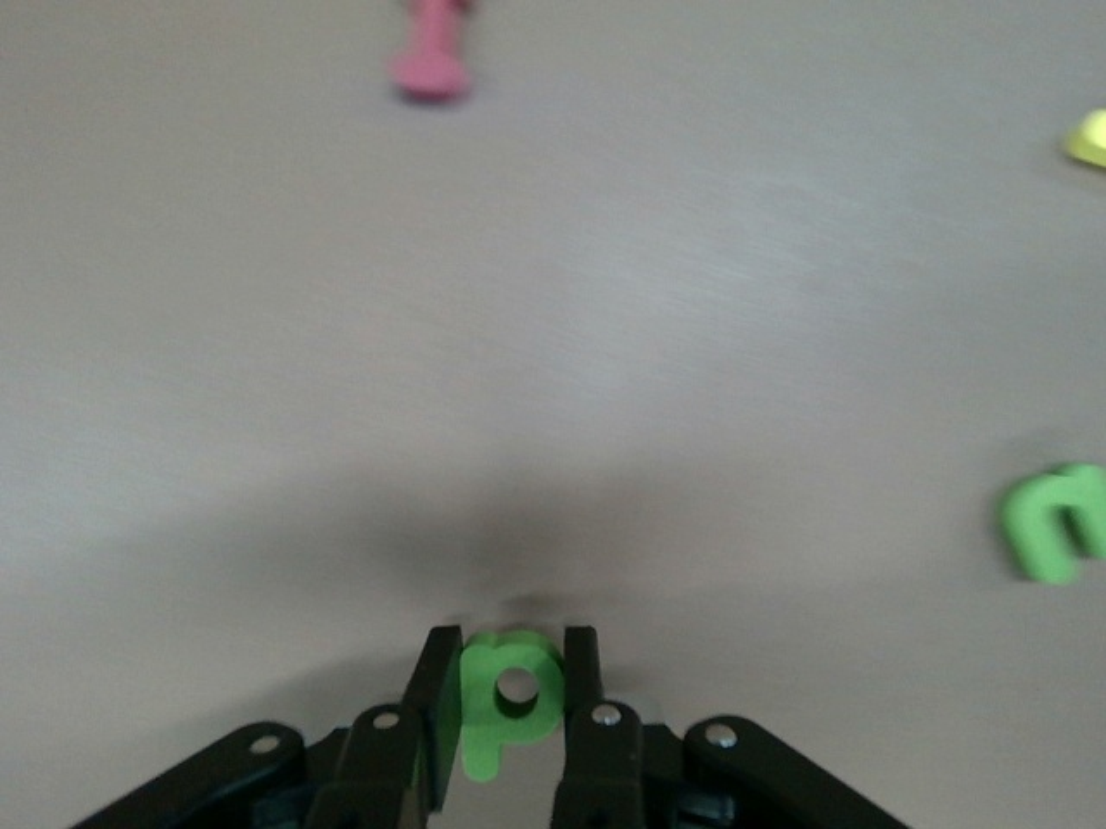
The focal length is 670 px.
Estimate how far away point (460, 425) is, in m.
0.170
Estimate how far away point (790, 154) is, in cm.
16.4
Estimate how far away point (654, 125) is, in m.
0.166
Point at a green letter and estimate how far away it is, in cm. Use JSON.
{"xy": [1061, 496], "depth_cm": 15.5}
